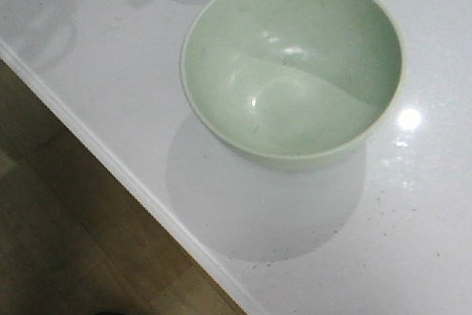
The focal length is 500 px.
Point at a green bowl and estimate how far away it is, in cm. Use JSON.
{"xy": [289, 75], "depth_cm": 36.1}
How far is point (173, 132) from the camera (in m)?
0.353
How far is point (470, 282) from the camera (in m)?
0.312
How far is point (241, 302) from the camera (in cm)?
31.2
